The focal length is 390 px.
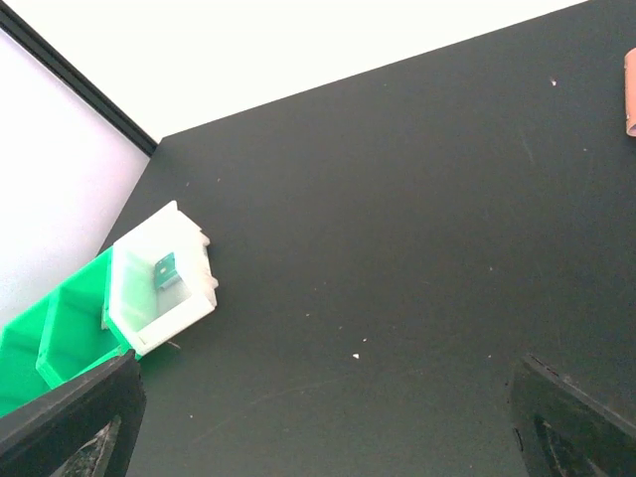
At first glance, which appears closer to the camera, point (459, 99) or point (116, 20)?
point (459, 99)

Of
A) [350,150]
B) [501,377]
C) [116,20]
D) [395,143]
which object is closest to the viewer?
[501,377]

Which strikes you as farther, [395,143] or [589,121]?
[395,143]

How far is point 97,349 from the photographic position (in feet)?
1.920

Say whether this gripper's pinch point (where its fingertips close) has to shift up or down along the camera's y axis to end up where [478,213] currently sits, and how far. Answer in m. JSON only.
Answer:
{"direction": "up", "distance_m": 0.061}

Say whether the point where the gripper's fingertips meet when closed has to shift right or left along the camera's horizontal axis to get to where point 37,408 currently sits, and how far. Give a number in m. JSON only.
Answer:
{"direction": "left", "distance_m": 0.050}

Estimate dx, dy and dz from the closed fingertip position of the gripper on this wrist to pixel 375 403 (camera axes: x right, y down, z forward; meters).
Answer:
(0.053, 0.116, 0.256)

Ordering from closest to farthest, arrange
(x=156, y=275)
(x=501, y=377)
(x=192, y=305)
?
(x=501, y=377) → (x=192, y=305) → (x=156, y=275)

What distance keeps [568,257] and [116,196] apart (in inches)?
34.74

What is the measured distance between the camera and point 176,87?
31.42 inches

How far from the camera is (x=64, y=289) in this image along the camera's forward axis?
59.6cm

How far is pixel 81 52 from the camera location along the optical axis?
770mm

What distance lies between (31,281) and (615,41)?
3.190 feet

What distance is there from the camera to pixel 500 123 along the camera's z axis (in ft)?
1.491

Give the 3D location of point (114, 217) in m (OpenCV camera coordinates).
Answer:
(-0.454, -0.052, 0.881)

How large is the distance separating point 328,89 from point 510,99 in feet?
1.028

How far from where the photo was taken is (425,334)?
14.29 inches

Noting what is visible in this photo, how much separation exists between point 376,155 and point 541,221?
9.02 inches

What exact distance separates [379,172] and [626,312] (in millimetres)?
300

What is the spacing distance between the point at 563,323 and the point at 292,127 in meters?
0.502

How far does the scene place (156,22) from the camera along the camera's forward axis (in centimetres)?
67.3

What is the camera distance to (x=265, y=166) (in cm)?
64.3

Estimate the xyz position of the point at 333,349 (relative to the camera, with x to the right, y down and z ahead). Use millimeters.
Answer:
(20, 113, 402)

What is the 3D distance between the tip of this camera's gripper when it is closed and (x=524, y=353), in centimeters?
28.3

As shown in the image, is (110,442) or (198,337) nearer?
(110,442)

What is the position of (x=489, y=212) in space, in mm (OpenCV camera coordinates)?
(181, -28, 399)

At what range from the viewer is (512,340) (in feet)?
1.064
